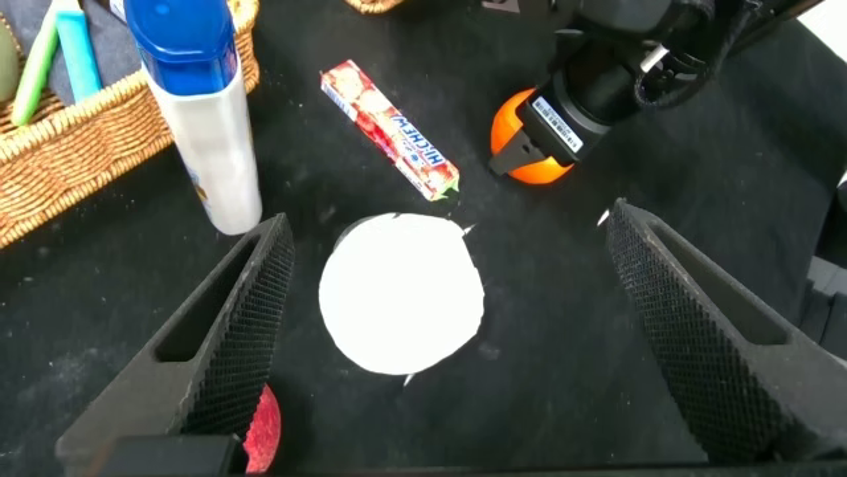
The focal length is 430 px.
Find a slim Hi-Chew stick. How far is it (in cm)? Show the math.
Position in the image: (391, 130)
Endpoints: (332, 69), (448, 191)
Apparent span = √((448 - 332)² + (191 - 69)²) = 168 px
Physical span ≈ 13.0 cm
Depth = focal length · physical span / apparent span = 430 · 13.0 / 168 = 33.3 cm
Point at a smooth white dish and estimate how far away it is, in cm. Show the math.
Position in the image: (401, 292)
Endpoints: (374, 216), (424, 368)
Apparent span = √((424 - 374)² + (368 - 216)²) = 160 px
Physical span ≈ 10.1 cm
Depth = focal length · physical span / apparent span = 430 · 10.1 / 160 = 27.1 cm
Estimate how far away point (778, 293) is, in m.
0.40
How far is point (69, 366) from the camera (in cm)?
23.4
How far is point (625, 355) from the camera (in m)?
0.33
